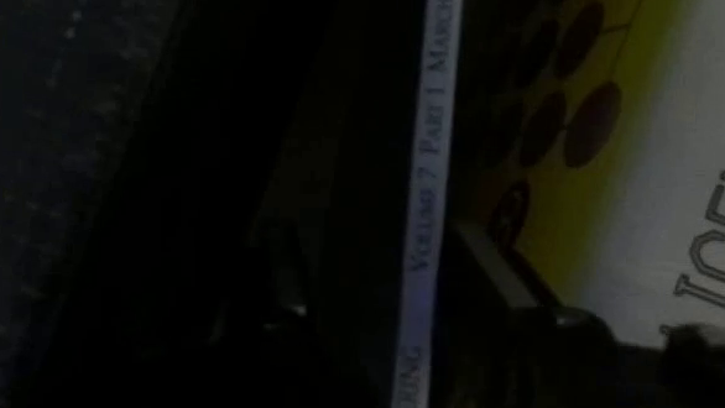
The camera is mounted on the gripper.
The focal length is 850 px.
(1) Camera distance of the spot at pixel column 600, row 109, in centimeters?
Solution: 19 cm
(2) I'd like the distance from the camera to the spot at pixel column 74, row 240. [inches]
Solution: 3 in
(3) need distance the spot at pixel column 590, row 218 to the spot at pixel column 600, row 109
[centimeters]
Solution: 3 cm
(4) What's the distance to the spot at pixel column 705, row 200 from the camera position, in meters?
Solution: 0.17 m
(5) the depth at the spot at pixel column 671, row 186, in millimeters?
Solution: 174 mm
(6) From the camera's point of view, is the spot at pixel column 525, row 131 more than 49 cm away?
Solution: no
